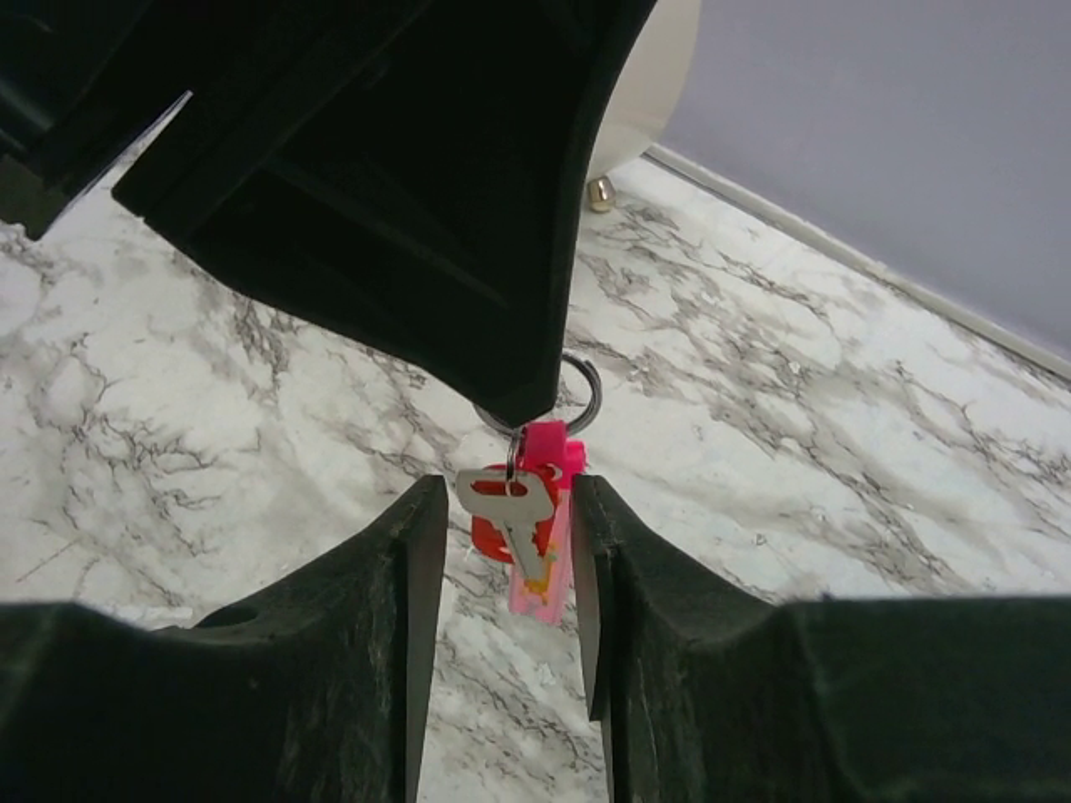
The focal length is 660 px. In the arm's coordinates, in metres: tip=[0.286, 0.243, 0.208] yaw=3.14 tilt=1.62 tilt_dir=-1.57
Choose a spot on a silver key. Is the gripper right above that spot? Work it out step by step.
Silver key: at (514, 517)
Going straight down, the gripper lands at: (508, 485)
Error right in the image ~ 0.003 m
Error up in the image ~ 0.009 m, ignoring height (the point only appears below the landing spot because of the viewpoint)
Image right, in the arm's axes = (cos(yaw), sin(yaw)) = (cos(3.14), sin(3.14)) = (-1.000, 0.002)
Image up, in the arm's axes = (-sin(yaw), cos(yaw)) = (-0.002, -1.000)
Move = error right * image right + error up * image up = 0.003 * (-1.000, 0.002) + 0.009 * (-0.002, -1.000) = (-0.003, -0.009) m
Target = tip + move = (0.286, 0.243) + (-0.003, -0.009) = (0.283, 0.234) m
Length of the move = sqrt((-0.003)**2 + (-0.009)**2) = 0.009 m
Lined up (within 0.02 m)? 0.009 < 0.02, so yes
